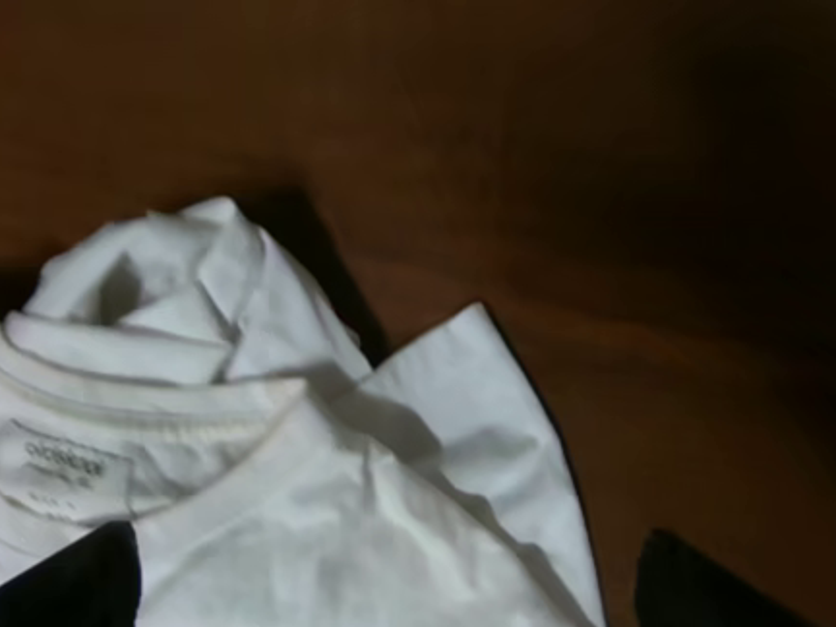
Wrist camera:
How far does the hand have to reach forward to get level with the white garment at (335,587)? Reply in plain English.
In the pointing direction, the distance still to close between the jaws and the white garment at (335,587) is 11.8 cm.
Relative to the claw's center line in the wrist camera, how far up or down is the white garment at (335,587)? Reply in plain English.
In the end effector's frame, the white garment at (335,587)'s up/down displacement from the approach line is 12.3 cm down.
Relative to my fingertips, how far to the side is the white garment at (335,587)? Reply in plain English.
Measured left/right from the fingertips, the white garment at (335,587) sits 2.2 cm to the left.
